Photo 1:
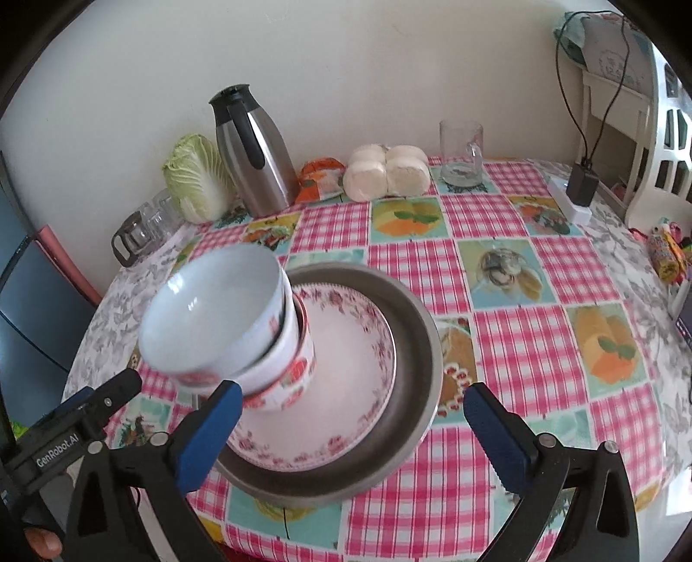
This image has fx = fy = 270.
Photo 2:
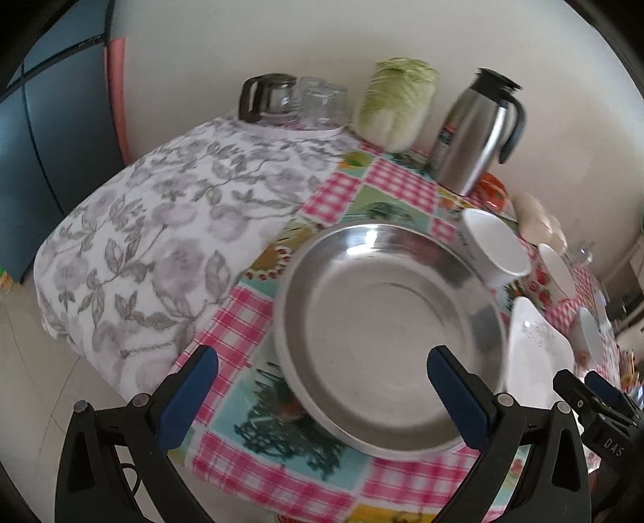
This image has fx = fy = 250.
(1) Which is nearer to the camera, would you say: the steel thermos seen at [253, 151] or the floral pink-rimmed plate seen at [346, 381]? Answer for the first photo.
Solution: the floral pink-rimmed plate
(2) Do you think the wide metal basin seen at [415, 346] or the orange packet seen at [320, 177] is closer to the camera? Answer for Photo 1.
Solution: the wide metal basin
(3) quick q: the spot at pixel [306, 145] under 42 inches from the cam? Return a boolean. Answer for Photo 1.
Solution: true
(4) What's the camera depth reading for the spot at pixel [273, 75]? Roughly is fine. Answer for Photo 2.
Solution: approximately 15 inches
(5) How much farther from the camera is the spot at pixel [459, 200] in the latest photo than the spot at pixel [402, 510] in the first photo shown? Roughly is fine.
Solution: 9 inches
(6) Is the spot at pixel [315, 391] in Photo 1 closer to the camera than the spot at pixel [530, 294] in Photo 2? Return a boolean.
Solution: true
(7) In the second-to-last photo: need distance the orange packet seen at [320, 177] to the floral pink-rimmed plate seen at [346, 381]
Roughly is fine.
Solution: approximately 15 inches
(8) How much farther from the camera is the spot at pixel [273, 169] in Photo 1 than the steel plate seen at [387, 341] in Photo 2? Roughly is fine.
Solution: 9 inches
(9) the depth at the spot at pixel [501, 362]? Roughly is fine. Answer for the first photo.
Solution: approximately 9 inches
